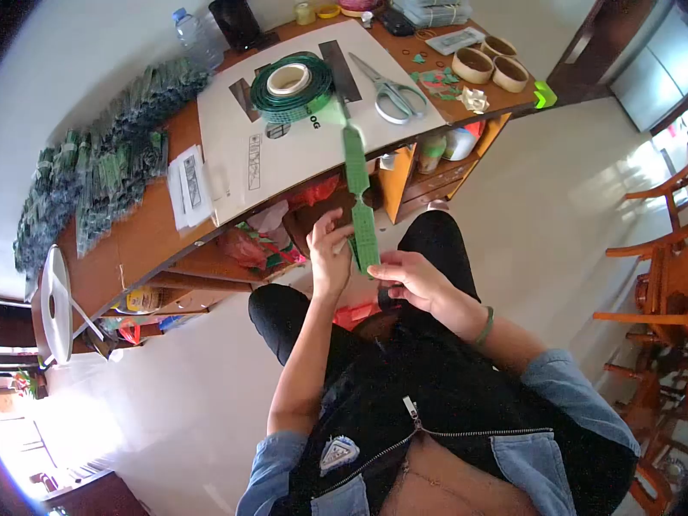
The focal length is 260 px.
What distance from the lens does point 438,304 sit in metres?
0.332

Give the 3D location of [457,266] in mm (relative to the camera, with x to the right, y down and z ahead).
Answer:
(234, 18, 513)

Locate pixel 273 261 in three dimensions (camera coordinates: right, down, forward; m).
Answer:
(-0.287, 0.013, 1.055)

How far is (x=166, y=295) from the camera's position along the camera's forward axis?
0.727 m

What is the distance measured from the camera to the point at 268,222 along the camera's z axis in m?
0.823

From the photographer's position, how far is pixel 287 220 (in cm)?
85.3

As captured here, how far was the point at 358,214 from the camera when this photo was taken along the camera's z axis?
376mm

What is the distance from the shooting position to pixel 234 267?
914mm

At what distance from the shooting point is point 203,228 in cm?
38.7

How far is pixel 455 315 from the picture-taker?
1.070ft

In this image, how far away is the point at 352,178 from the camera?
37.4 cm

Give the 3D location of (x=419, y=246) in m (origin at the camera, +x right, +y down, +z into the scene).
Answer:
(0.167, -0.026, 0.568)

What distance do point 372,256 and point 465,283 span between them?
0.838ft

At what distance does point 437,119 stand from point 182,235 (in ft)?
1.514

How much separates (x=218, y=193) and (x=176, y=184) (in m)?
0.113
